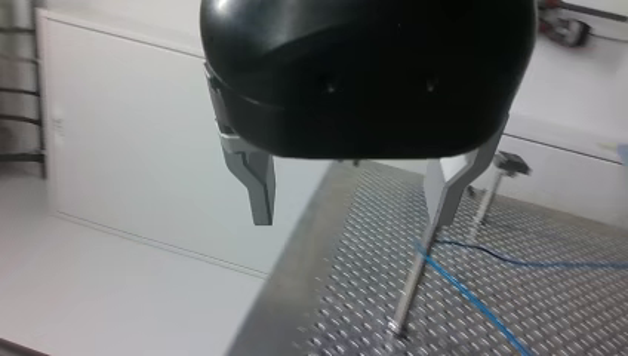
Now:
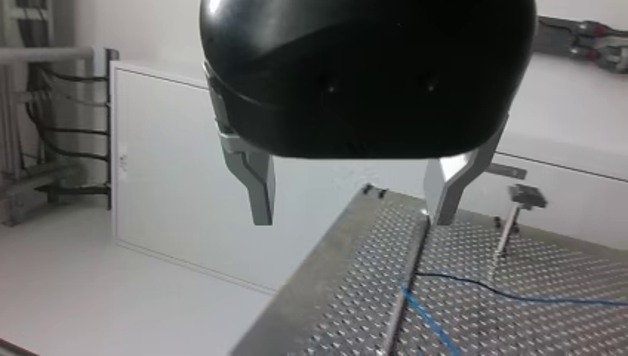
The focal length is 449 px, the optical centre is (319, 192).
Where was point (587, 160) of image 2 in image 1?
[540, 132]
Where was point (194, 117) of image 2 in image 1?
[141, 78]
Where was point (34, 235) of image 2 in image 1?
out of view
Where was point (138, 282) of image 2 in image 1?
[80, 257]
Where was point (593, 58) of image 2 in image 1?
[544, 30]
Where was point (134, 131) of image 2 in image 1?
[70, 91]
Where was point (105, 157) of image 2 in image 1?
[36, 120]
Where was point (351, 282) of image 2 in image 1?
[346, 252]
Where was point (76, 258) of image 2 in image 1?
[7, 232]
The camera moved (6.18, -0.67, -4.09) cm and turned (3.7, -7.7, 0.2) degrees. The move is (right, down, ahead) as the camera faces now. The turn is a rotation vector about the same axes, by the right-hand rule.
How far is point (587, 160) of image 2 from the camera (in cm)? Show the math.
Same point in image 1: (540, 132)
Lens distortion: small
With the camera's turn undone = (540, 132) rotated by (-3.7, 7.7, -0.2) degrees = (619, 157)
Parallax in x = 619 - 587 = 32 px
Pixels from centre = 619 - 319 = 300 px
Depth = (focal length * move right - pixels from centre * move ahead) / parallax = (449 * 6.18 - 300 * (-4.09)) / 32 = (2774.82 - (-1227)) / 32 = 4001.82 / 32 = 125.1 cm
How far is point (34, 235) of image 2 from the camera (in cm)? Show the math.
Same point in image 1: out of view, so can't triangulate
Depth by eye: about 173.5 cm
